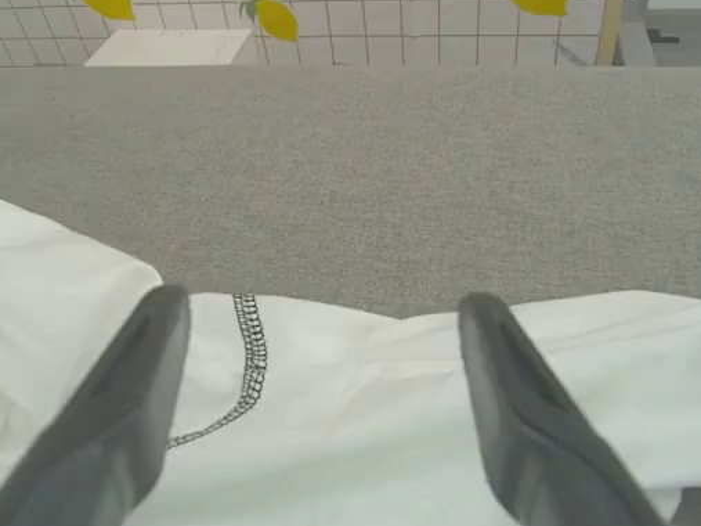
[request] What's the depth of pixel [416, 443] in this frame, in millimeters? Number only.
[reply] 196
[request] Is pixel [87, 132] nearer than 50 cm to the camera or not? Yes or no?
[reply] Yes
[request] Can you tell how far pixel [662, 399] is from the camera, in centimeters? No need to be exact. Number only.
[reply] 19
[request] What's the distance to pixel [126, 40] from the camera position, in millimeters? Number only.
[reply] 970
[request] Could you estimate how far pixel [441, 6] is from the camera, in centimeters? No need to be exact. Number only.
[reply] 86
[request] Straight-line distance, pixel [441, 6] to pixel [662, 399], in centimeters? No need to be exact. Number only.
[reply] 77
